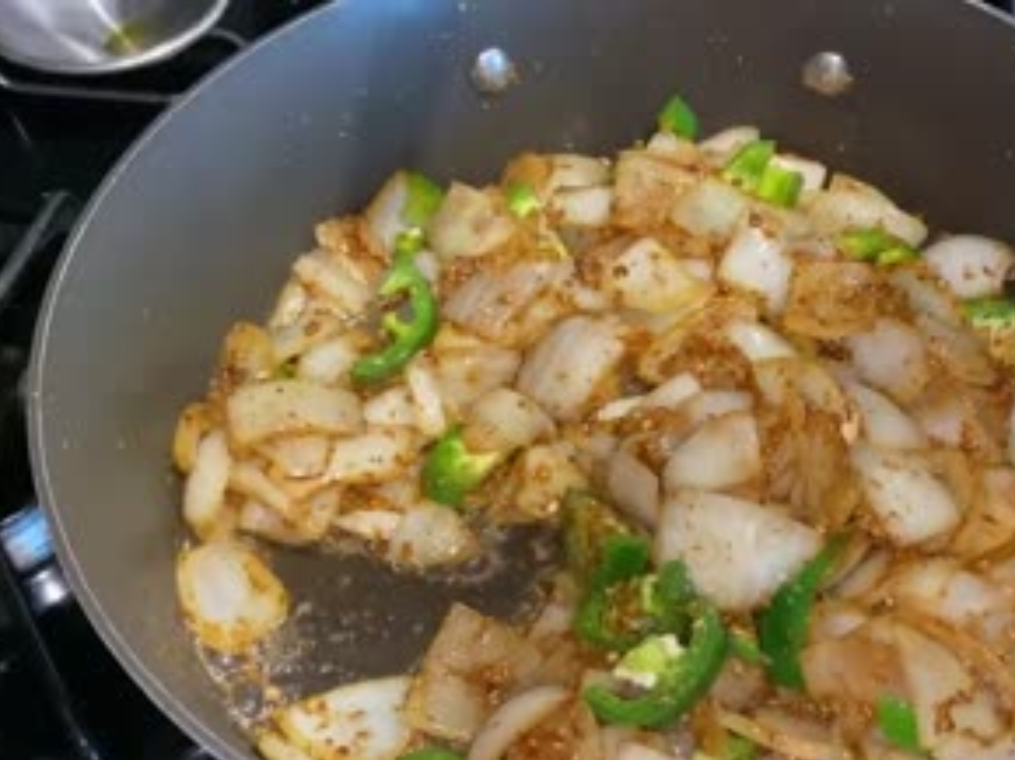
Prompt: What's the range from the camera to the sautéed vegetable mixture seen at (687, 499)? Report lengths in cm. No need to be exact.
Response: 64cm

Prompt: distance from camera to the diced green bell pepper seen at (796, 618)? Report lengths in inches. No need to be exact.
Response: 24in

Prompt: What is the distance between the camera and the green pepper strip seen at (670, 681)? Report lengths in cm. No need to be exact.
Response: 60cm

